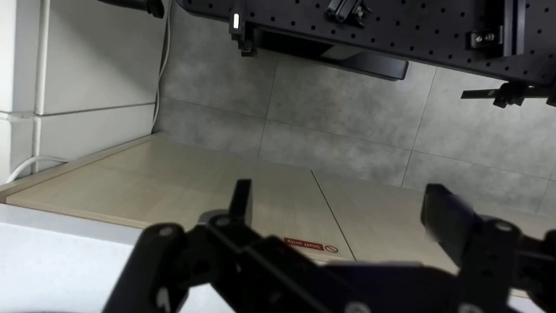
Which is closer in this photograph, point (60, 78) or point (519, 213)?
point (60, 78)

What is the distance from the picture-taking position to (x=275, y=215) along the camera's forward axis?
0.635 m

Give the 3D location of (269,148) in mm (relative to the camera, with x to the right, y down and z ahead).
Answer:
(-43, -42, 1283)

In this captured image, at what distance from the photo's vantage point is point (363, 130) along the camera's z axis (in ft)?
4.189

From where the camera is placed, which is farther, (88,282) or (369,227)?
(369,227)

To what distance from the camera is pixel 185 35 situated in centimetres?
117.9

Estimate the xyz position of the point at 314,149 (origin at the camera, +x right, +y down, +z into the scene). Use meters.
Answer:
(0.140, -0.035, 1.290)

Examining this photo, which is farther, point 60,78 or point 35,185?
point 60,78

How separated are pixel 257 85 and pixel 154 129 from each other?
1.459 feet

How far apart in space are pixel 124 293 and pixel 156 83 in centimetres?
114.6

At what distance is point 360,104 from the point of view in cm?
125.2

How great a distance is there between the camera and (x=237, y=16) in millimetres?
448

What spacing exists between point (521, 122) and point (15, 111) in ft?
5.243

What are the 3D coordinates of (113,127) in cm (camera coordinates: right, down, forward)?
(-45.2, -8.4, 86.5)

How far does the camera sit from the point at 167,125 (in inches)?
49.36

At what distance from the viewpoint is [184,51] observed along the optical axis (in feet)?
3.912

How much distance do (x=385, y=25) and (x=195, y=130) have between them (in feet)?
3.034

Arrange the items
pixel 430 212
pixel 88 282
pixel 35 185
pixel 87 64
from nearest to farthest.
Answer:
pixel 430 212 < pixel 88 282 < pixel 35 185 < pixel 87 64

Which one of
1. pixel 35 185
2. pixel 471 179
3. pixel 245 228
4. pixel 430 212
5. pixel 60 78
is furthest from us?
pixel 471 179

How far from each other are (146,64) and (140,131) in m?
0.220

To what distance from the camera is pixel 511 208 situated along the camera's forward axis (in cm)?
132.7

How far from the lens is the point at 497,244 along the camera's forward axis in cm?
9.8

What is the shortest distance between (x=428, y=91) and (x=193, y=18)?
931 millimetres
